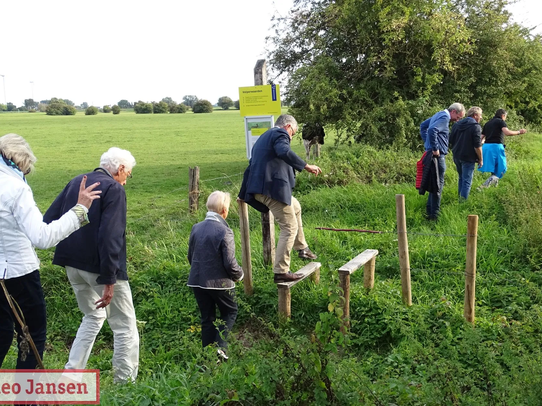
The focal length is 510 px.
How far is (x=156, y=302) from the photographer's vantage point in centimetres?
638

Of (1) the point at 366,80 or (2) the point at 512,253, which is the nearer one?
(2) the point at 512,253

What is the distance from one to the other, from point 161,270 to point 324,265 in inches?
86.9

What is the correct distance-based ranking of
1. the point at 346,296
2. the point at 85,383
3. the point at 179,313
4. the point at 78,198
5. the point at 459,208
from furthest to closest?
the point at 459,208 > the point at 179,313 > the point at 346,296 > the point at 85,383 > the point at 78,198

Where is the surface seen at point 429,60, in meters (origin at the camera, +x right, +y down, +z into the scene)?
(4.53, -4.07, 14.38)

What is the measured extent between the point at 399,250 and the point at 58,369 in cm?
335

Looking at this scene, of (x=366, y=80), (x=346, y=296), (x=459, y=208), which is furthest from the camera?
(x=366, y=80)

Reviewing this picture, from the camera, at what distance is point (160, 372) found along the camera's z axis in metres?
4.68

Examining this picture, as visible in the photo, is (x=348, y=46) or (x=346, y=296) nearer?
(x=346, y=296)

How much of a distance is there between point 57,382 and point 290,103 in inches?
520

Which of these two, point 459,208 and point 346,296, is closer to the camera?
point 346,296

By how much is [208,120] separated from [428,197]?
5647 centimetres

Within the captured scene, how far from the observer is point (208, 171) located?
68.2ft

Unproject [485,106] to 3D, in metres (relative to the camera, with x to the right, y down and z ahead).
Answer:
(6.34, -2.87, 14.81)

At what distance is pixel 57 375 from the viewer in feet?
13.9

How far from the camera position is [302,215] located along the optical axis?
30.4 feet

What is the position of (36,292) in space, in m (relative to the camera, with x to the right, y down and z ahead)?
(-1.69, 0.65, 3.78)

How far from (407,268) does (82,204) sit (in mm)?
3261

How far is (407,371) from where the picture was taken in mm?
4217

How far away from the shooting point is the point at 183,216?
428 inches

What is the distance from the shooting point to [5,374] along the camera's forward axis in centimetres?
430

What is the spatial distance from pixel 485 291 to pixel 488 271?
0.62 meters

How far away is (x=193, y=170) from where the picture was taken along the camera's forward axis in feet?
33.9
